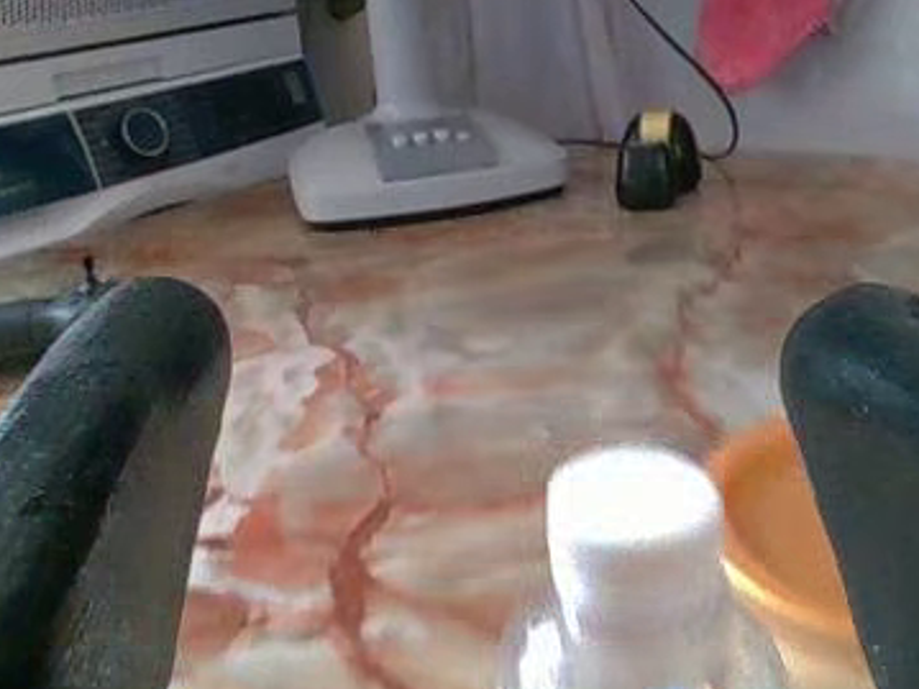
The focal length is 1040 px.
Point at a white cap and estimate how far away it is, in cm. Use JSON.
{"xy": [633, 513], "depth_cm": 17.1}
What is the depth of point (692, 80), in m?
1.05
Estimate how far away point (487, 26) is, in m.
1.13
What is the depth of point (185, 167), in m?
1.11
